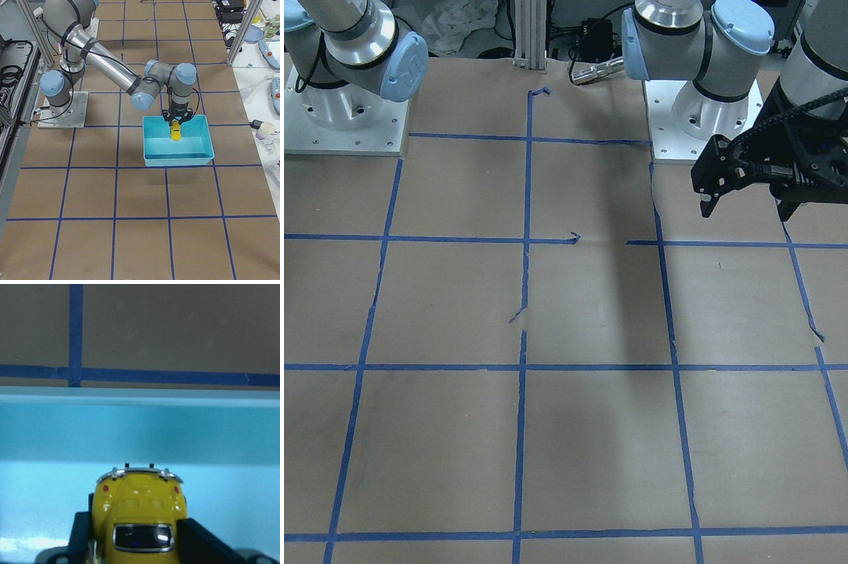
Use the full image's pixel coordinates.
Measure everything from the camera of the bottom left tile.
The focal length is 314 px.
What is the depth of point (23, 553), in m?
0.270
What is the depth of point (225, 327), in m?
0.232
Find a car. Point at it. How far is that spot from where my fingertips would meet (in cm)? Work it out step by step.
Where the fingertips would meet: pixel (135, 529), depth ~ 16.0 cm
Car: pixel (140, 531), depth ~ 13.3 cm
Forward = object depth - fingertip depth = 13.3 - 16.0 = -2.7 cm
Right of the fingertips ~ 0.0 cm
Down from the fingertips ~ -0.9 cm
Straight-line distance = sqrt(forward**2 + right**2 + down**2) = sqrt((-2.7)**2 + 0.0**2 + (-0.9)**2) = 2.8 cm
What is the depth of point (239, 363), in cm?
23.7
